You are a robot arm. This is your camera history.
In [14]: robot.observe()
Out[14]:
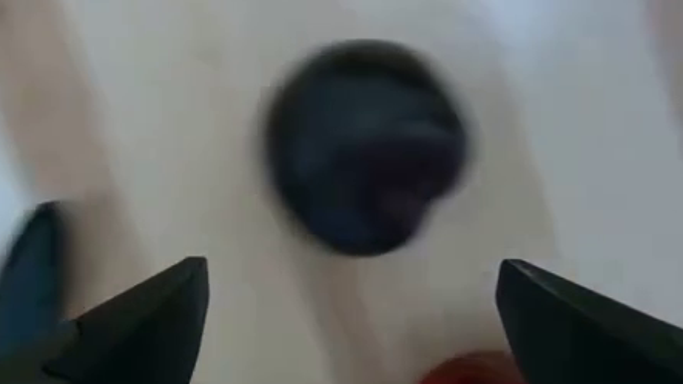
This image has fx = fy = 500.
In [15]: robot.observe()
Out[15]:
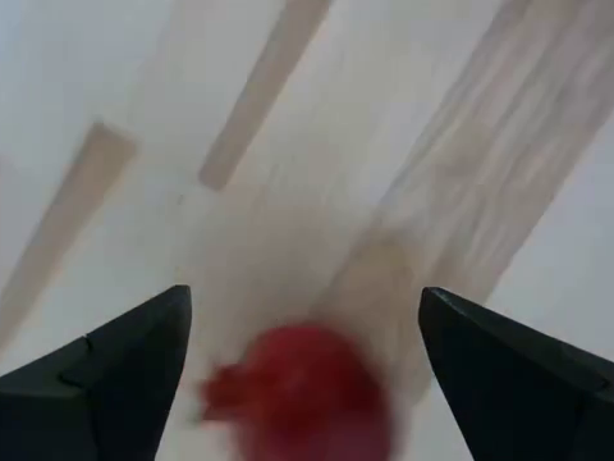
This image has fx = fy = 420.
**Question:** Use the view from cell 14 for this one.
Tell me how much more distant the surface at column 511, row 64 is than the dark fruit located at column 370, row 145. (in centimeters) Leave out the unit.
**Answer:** 3.7

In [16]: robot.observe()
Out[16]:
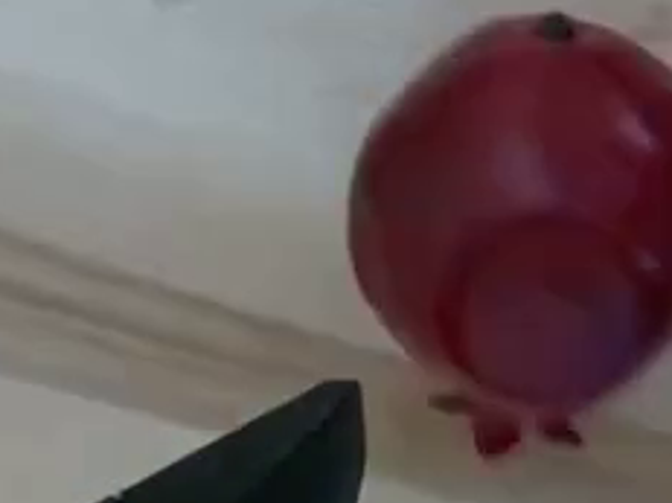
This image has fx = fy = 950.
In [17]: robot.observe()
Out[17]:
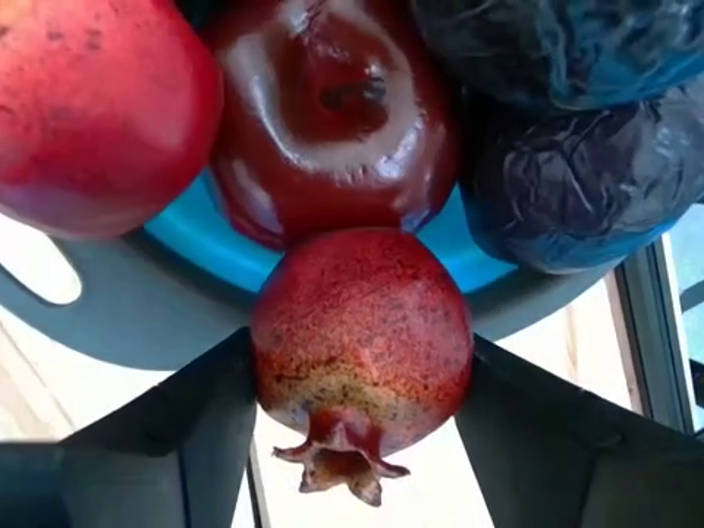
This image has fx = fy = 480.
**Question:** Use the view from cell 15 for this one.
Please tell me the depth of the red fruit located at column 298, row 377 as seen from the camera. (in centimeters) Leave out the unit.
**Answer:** 12.0

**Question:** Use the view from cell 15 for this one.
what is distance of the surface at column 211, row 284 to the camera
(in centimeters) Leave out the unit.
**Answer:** 12.4

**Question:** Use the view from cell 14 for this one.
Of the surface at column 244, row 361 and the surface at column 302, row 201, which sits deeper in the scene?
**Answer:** surface at column 244, row 361

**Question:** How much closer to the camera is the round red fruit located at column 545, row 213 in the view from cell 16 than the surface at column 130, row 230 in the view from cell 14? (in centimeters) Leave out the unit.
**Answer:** 7.9

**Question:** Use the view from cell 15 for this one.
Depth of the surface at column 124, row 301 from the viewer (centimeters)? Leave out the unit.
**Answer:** 12.2

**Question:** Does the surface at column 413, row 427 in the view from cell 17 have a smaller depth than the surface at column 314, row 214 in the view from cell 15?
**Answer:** yes

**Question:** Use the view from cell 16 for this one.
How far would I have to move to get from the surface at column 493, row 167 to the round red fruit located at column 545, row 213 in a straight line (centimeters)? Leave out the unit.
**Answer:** 0.7

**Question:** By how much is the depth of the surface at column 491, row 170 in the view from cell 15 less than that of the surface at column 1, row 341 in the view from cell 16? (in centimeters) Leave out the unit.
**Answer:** 2.1

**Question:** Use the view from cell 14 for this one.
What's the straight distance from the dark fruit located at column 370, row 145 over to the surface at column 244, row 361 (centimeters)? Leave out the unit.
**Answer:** 10.0

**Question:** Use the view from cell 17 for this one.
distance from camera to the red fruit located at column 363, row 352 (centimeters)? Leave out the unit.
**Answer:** 8.1

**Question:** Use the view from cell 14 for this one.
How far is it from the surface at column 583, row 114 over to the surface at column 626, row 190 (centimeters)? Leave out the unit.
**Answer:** 2.8

